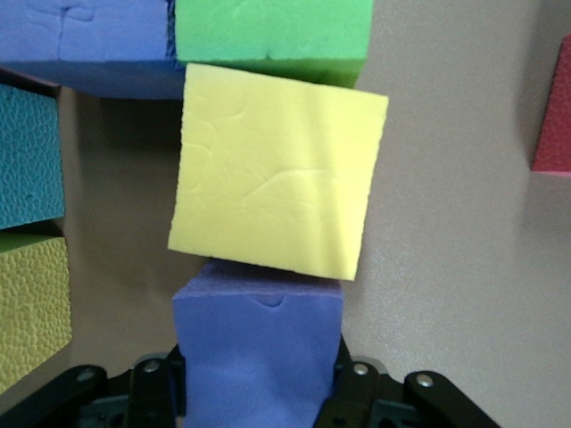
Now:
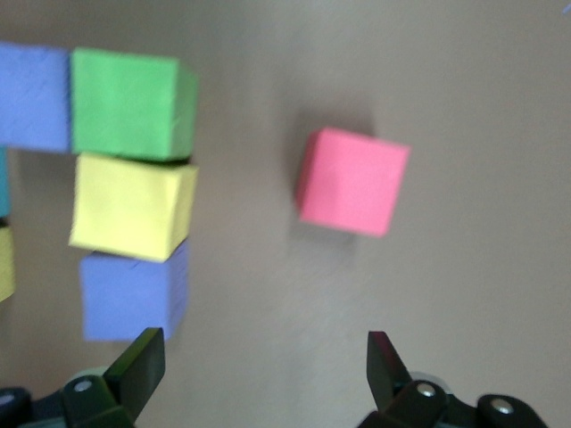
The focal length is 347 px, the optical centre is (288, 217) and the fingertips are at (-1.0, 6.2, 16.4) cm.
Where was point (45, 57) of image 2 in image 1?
out of view
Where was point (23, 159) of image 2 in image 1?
[82, 119]
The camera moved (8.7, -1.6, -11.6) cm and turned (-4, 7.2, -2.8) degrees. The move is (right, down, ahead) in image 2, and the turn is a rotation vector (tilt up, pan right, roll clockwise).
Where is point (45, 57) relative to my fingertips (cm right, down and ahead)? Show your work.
In image 1: out of view, so can't triangulate
Depth: about 19.9 cm
Right of the camera: about -14.1 cm
Down from the camera: about -9.3 cm
Offset = (right, down, depth) - fingertips = (-14.1, -9.3, 19.9) - (-1.0, 6.2, 16.4) = (-13.1, -15.5, 3.5) cm
Is that point where the fingertips would close? no
